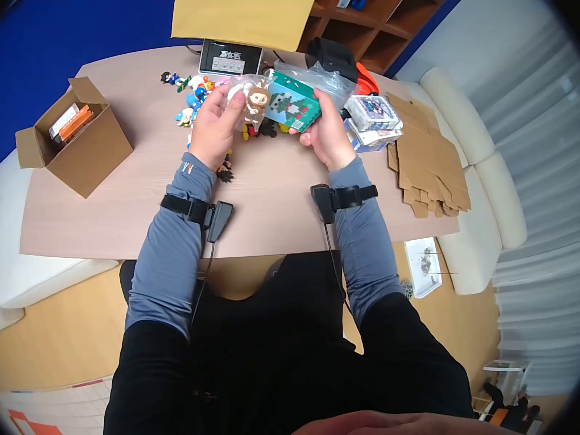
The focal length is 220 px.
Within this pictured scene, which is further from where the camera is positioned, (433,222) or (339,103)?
(433,222)

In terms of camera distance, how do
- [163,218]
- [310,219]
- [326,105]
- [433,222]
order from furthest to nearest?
[433,222] > [310,219] > [326,105] > [163,218]

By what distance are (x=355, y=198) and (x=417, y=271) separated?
143.3 centimetres

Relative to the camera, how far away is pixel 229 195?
41.3 cm

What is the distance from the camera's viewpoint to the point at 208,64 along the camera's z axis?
0.435 metres

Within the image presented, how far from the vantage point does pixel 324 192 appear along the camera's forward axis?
386mm

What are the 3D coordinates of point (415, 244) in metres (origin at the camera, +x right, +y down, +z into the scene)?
(0.951, 0.200, 1.488)

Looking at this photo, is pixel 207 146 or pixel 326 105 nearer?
pixel 207 146

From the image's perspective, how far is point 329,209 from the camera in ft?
1.285

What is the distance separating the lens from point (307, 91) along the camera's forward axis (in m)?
0.340

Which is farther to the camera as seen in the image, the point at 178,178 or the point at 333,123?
the point at 333,123

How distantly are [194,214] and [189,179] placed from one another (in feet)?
0.177

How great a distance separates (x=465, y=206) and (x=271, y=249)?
662 millimetres

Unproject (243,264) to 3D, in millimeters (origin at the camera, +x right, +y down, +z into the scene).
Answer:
(-252, 255, 1180)

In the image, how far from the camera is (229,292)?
1.270 meters

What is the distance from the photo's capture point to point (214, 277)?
109.1cm

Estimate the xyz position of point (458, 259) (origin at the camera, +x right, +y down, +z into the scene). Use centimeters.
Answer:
(149.7, 37.2, 153.3)

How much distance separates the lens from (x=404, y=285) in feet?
4.553

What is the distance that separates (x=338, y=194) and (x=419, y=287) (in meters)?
1.459

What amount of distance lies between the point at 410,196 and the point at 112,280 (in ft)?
4.438

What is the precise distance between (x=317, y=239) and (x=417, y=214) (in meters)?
0.331

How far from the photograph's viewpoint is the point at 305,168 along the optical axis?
1.578 feet

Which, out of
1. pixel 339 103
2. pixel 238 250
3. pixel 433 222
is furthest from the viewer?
pixel 433 222
